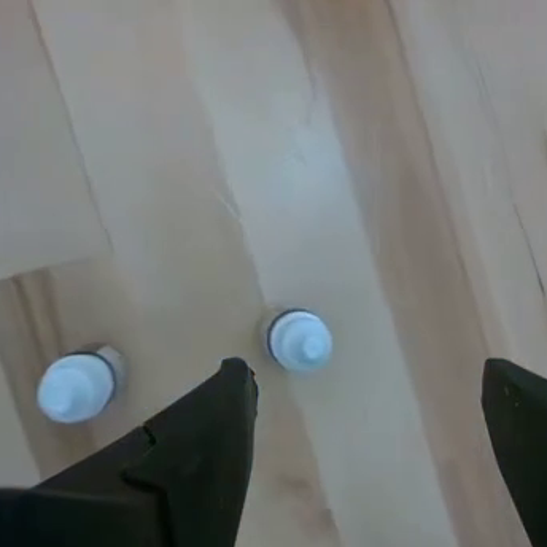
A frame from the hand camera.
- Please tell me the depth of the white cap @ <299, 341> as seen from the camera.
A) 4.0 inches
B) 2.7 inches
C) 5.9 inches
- C
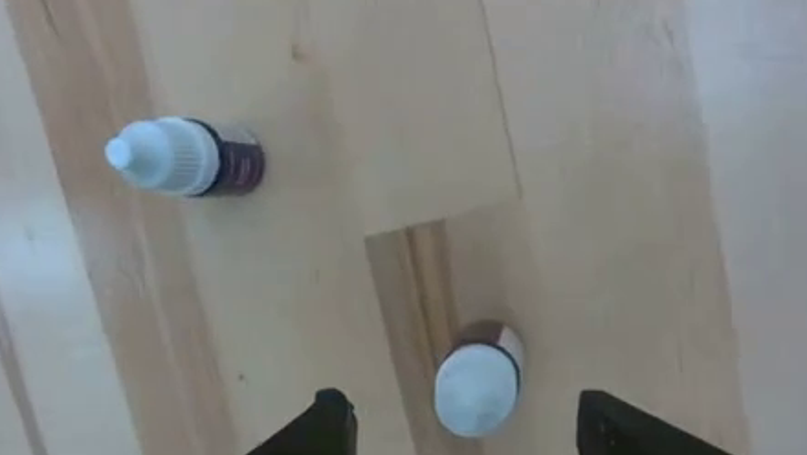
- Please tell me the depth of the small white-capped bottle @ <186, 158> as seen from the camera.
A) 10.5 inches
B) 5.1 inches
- B
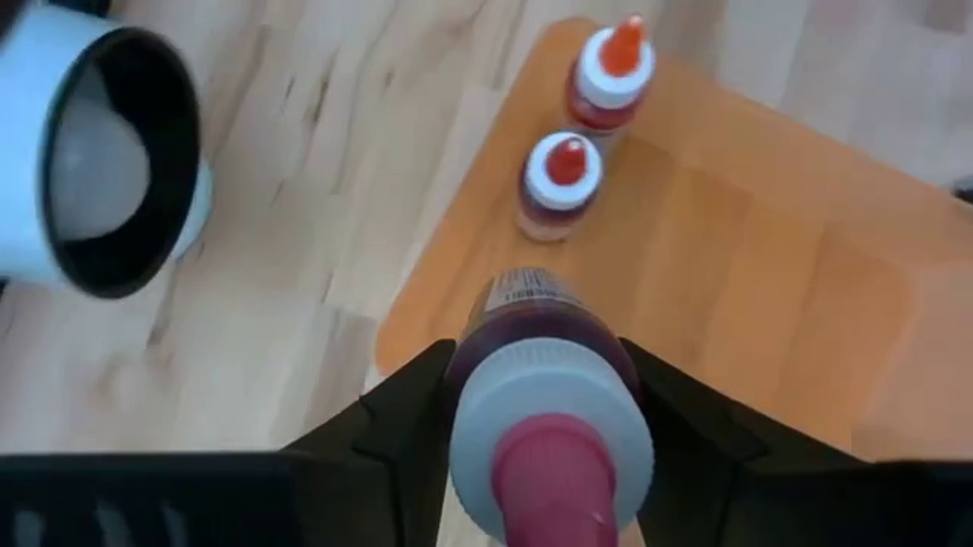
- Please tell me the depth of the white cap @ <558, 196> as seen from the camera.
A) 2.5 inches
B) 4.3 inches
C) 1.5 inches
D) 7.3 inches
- D
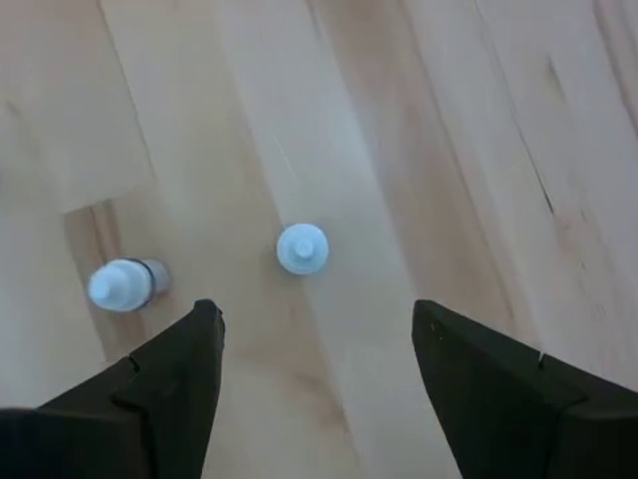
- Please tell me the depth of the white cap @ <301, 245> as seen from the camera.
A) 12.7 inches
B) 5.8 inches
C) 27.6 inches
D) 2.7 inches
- B
